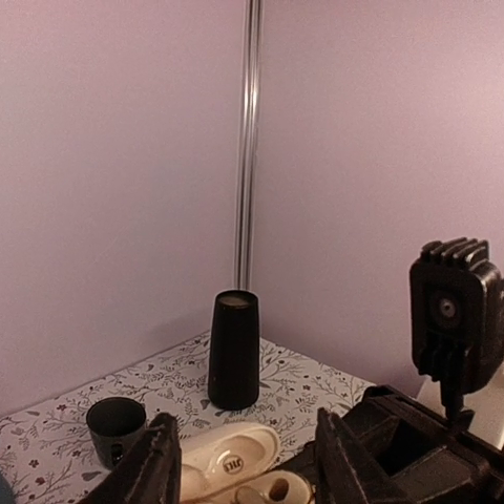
how to center the jaws on the lid at column 231, row 454? left or right, up or down, how much
I need it in inches. Format: JSON Count right and up as positive. Answer: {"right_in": -0.2, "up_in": -0.8}
Quick one: depth of the lid at column 231, row 454? I need it in inches. Format: JSON Answer: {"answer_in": 4.1}
